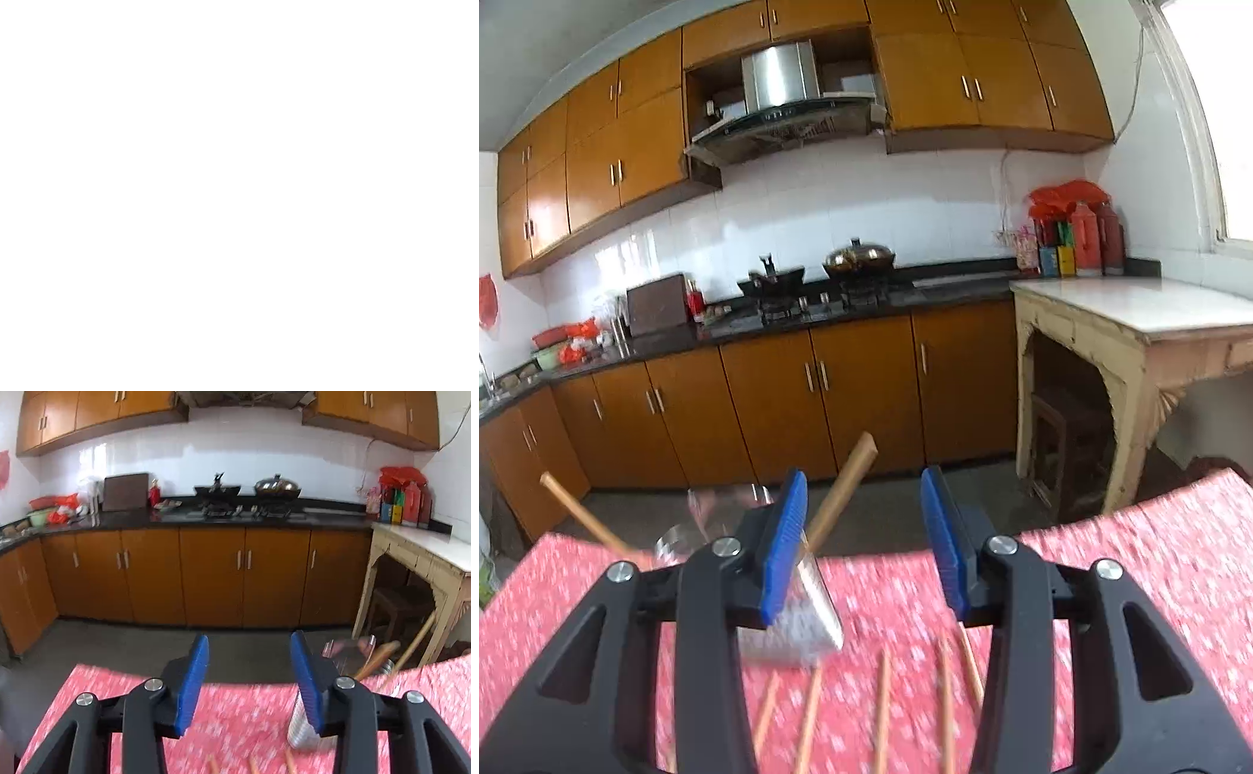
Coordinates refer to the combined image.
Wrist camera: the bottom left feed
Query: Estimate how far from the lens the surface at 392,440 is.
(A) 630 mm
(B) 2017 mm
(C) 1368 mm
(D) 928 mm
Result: C
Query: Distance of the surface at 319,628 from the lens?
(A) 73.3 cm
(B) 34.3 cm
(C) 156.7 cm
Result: C
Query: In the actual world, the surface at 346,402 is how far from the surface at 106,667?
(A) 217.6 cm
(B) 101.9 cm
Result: A
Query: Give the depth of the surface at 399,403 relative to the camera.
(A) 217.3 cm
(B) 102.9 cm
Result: B
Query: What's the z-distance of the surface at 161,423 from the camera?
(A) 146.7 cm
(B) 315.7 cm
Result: A
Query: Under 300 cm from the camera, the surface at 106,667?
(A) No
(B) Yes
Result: B
